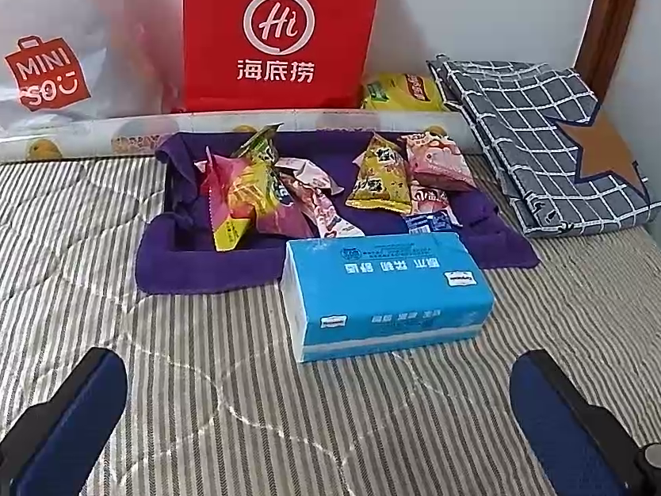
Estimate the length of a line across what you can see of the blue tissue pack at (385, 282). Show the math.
Physical size ≈ 9.4 cm
Edges: (380, 235), (394, 350)
Size in the image = √((394 - 380)² + (350 - 235)²) = 116 px
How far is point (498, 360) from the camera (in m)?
0.38
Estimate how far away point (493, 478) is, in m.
0.30
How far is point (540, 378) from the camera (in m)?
0.10
